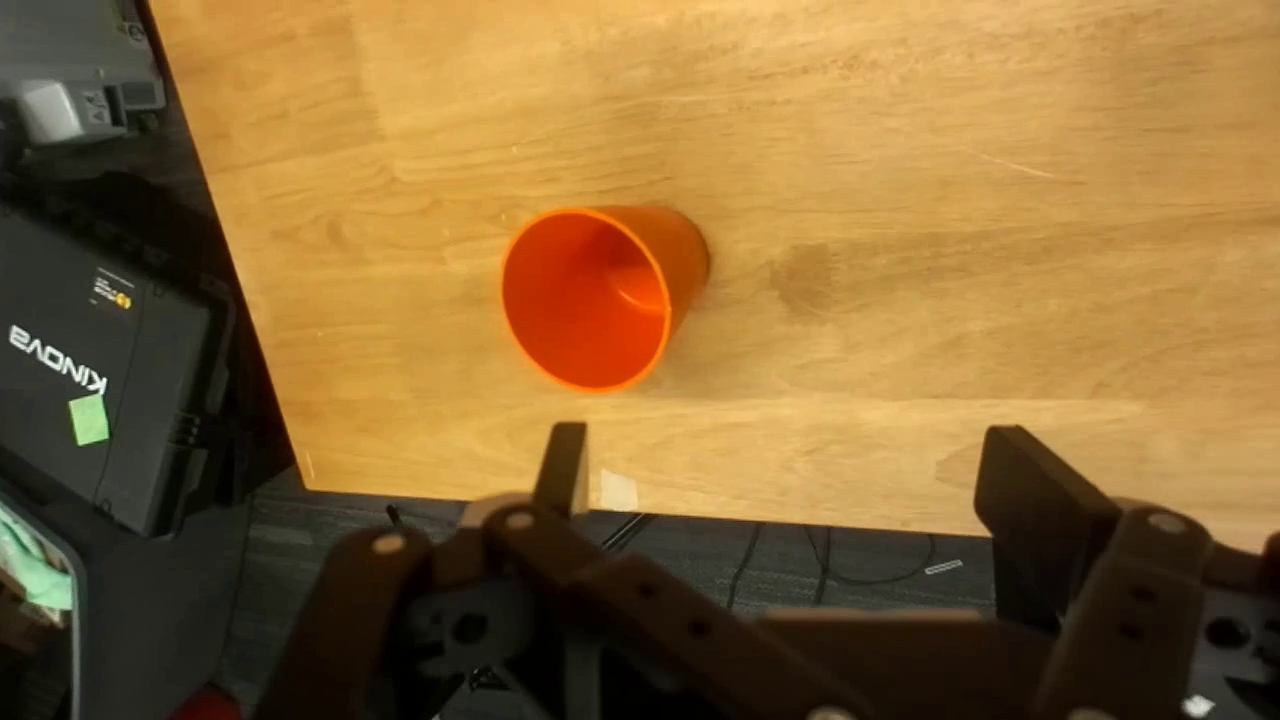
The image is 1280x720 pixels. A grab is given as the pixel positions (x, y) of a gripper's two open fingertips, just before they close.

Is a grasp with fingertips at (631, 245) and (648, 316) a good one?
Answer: No

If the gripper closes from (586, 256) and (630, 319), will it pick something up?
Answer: No

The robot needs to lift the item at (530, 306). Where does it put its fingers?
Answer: [[557, 195], [661, 376]]

